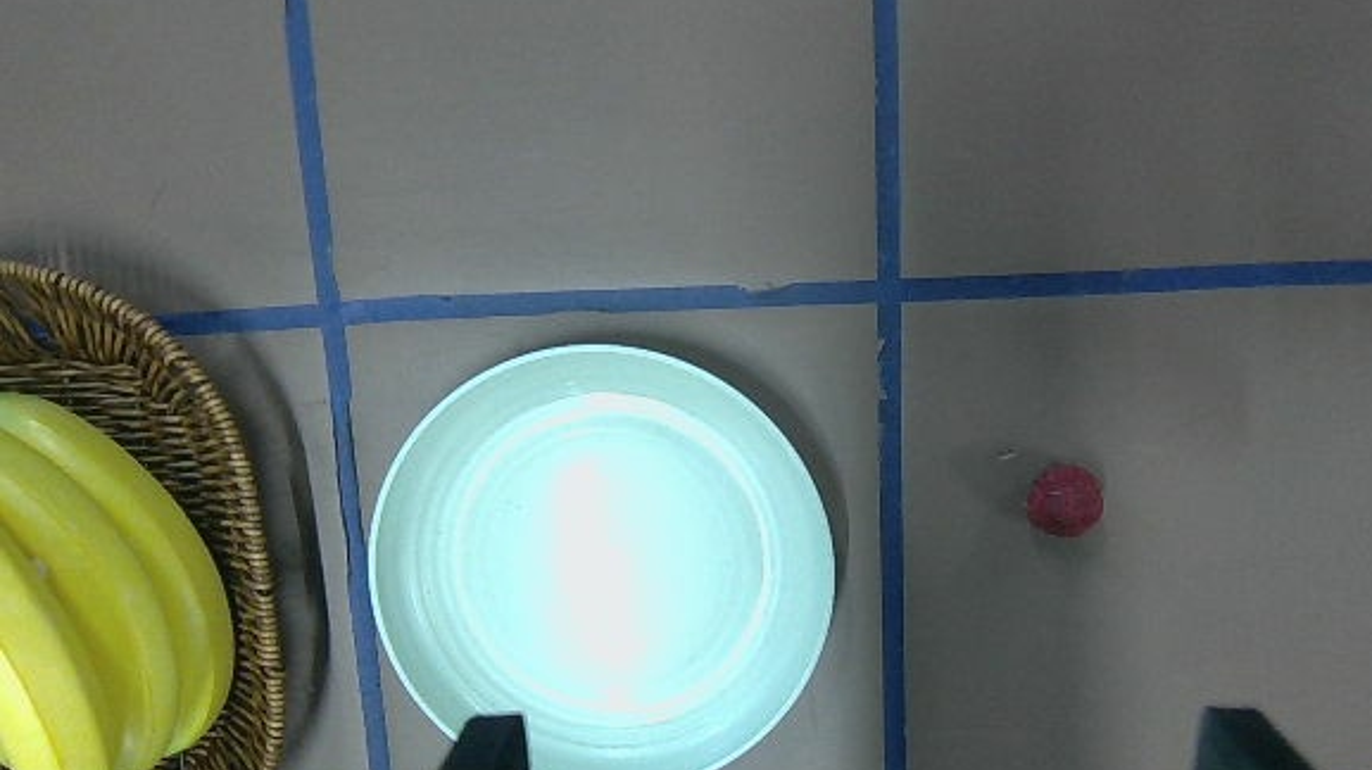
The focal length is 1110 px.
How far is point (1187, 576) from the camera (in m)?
0.492
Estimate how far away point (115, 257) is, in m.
0.470
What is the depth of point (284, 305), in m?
0.473
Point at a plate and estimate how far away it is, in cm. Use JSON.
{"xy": [605, 557], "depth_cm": 48.6}
